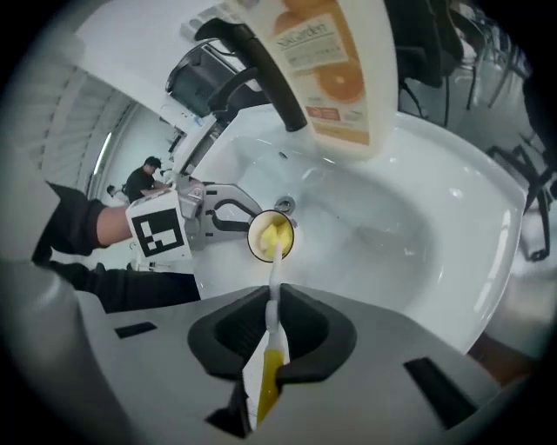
**If I'm looking through this camera, how far away is the spot at (x=177, y=164)? Answer in a sentence.**
Its depth is about 79.0cm.

**Which of these is closer to the viewer: the spot at (x=267, y=250) or the spot at (x=340, y=110)? Answer in a sentence.**
The spot at (x=340, y=110) is closer to the camera.

**Estimate the distance between the camera and the spot at (x=344, y=157). Tell me briefly.**
Approximately 14.8cm.

